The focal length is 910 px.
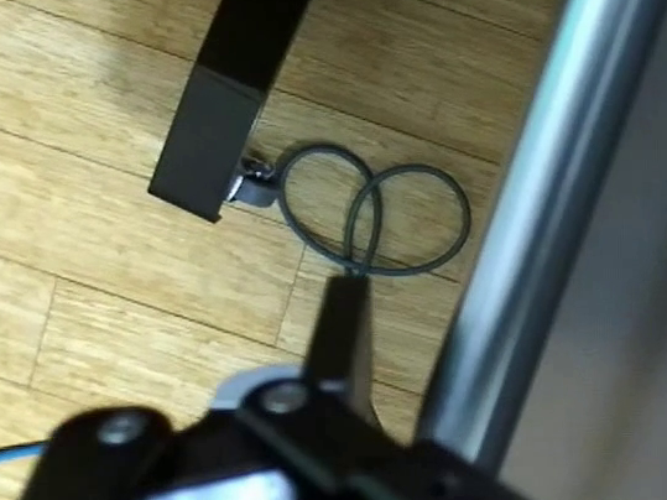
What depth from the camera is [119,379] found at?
1.060m

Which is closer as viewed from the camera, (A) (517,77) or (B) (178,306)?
(A) (517,77)

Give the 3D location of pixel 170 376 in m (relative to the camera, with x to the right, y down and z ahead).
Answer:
(-0.179, 0.141, 1.051)

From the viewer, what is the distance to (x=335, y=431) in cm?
11.0

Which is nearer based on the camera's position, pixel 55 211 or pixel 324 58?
pixel 324 58

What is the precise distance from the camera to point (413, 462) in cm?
9.6

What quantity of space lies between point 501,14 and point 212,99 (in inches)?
12.16

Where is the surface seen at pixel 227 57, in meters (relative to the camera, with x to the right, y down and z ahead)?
(-0.095, -0.175, 0.833)

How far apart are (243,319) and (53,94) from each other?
0.313m

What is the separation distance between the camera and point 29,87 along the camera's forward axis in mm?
1003

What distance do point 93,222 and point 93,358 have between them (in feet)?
0.509

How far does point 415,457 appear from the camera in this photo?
0.318 feet

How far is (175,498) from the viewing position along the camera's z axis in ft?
0.361

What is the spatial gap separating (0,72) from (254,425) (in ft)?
3.199

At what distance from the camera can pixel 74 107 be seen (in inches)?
39.41

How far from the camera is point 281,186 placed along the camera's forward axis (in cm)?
97.2

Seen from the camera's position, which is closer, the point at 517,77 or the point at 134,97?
the point at 517,77
